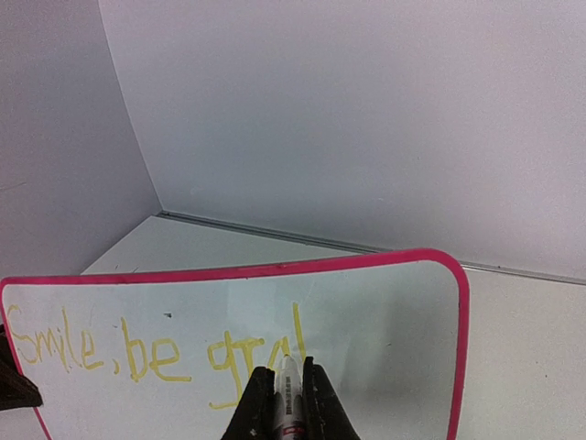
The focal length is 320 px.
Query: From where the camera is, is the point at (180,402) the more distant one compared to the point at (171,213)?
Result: no
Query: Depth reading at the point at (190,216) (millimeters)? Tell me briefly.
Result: Around 806 mm.
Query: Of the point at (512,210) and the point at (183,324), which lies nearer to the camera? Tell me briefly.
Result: Should be the point at (183,324).
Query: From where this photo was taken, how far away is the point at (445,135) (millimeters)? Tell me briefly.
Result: Roughly 402 mm from the viewpoint.
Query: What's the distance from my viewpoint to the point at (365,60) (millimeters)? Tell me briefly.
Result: 398 mm from the camera.
